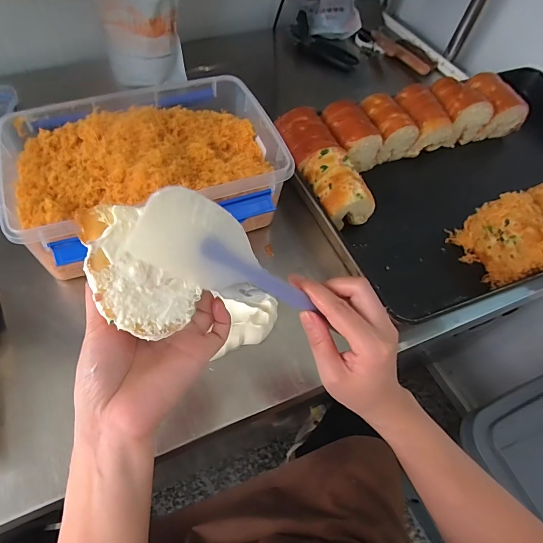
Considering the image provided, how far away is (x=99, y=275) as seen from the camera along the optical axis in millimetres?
207

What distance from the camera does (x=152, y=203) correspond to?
208mm

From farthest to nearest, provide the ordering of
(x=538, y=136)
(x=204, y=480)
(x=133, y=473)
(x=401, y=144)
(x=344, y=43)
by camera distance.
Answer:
(x=204, y=480) > (x=344, y=43) > (x=538, y=136) > (x=401, y=144) > (x=133, y=473)

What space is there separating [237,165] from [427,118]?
0.352 metres

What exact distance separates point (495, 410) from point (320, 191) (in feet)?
1.771

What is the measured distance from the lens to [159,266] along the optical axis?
0.223 m

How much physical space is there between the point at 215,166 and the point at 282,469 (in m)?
0.581

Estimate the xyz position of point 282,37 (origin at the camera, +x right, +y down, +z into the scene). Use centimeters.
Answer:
(1.8, -57.7, 95.2)

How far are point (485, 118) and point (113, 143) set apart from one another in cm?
64.7

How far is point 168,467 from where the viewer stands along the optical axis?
1.037m

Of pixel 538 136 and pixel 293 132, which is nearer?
pixel 293 132

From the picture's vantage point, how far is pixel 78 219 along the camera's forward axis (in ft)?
0.684

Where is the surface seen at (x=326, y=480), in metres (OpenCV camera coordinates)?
(0.092, 0.366, 0.615)

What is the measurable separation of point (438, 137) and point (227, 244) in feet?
1.921

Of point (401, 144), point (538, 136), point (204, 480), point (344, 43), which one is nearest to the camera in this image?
point (401, 144)

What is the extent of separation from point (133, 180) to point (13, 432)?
336 millimetres

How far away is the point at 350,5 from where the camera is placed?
3.016 ft

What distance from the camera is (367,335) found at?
0.291 meters

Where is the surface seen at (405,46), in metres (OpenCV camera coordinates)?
(0.305, -0.523, 0.934)

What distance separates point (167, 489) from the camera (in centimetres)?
98.6

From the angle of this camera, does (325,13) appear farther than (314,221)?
Yes

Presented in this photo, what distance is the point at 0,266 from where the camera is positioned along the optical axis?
18.90 inches

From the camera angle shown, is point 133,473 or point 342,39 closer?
point 133,473
